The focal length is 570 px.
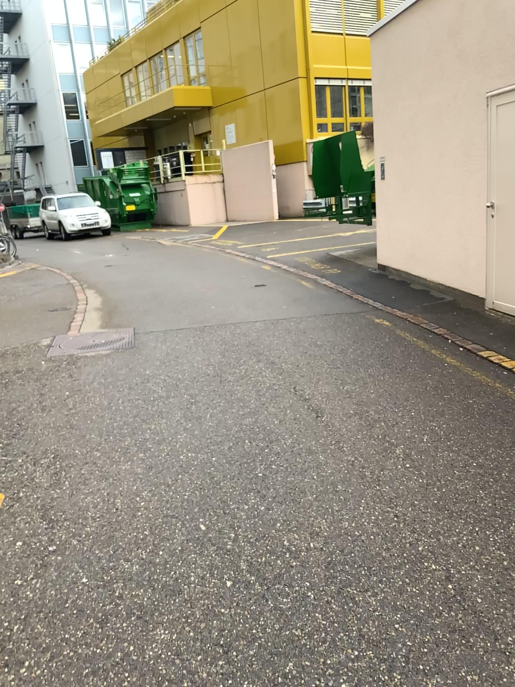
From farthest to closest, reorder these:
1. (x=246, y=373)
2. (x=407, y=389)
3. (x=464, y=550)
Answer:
(x=246, y=373)
(x=407, y=389)
(x=464, y=550)

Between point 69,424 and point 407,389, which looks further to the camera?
point 407,389

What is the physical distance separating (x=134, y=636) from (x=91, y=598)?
0.94 ft

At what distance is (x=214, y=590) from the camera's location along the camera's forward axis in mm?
2213

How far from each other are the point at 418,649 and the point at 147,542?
120 cm

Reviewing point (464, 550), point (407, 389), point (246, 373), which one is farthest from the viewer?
point (246, 373)

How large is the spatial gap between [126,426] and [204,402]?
592 millimetres

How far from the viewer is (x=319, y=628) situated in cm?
201

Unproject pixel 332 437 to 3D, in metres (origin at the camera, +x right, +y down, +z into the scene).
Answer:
(0.46, 0.61, 3.44)

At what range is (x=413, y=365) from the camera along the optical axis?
464 cm

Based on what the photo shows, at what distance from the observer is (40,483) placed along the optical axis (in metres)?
3.08

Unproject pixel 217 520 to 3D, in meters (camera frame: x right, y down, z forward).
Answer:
(-0.18, 0.86, 2.66)

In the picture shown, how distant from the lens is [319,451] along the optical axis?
129 inches

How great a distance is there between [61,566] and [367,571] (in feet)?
4.15

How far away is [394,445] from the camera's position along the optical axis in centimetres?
331

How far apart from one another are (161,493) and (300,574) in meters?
0.93

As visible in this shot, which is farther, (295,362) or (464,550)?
(295,362)

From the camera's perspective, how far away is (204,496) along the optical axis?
287 centimetres

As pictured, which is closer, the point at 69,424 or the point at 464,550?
the point at 464,550

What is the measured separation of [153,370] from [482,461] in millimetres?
2710

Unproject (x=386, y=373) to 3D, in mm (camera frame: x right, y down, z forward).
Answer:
(1016, 290, 4484)

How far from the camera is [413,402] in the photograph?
3.91m

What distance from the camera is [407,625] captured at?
200 centimetres
